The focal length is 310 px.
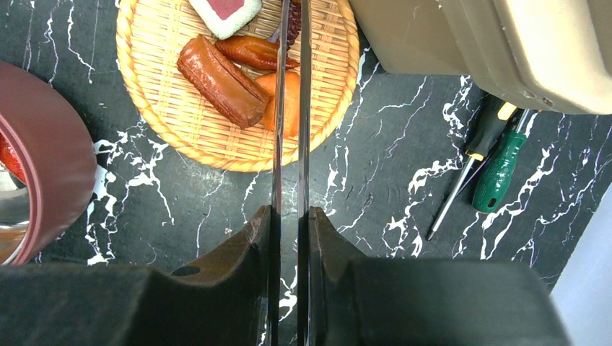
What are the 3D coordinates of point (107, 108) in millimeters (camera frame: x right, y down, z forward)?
(-158, -54, 246)

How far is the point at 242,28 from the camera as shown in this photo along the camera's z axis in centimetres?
23.9

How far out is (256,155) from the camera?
10.16 inches

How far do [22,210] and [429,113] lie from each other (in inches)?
14.27

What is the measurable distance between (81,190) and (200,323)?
0.724 feet

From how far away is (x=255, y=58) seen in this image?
229mm

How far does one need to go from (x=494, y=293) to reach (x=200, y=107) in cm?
24.8

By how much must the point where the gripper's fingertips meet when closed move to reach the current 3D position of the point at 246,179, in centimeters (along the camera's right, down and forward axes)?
(-4.6, -1.5, 13.3)

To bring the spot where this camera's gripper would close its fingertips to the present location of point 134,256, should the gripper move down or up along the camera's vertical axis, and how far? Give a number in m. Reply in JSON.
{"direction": "down", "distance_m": 0.055}

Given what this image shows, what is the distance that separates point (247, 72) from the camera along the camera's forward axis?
0.818ft

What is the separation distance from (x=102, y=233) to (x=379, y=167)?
0.258 metres

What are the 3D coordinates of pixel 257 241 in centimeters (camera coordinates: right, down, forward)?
(-1.5, 2.0, 9.6)

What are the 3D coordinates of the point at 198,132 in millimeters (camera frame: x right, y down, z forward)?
(-86, -34, 248)

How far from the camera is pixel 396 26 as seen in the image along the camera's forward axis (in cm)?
20.6

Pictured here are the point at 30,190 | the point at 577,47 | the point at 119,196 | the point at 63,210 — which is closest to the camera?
the point at 577,47

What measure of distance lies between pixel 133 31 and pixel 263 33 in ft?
0.303

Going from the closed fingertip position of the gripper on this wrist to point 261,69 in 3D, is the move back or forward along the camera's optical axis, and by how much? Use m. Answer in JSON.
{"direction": "forward", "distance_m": 0.092}

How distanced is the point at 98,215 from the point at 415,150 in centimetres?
29.4

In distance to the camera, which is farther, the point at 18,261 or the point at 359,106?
the point at 359,106

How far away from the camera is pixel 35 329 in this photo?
29mm

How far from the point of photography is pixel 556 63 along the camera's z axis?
10.2 cm

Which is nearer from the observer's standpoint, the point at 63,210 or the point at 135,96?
the point at 63,210

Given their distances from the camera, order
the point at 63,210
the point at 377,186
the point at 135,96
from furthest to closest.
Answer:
1. the point at 377,186
2. the point at 135,96
3. the point at 63,210

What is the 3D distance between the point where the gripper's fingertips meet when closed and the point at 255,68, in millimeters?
136

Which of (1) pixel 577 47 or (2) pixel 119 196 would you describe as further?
(2) pixel 119 196

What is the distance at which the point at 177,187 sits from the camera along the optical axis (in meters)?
0.273

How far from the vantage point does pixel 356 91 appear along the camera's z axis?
0.281 meters
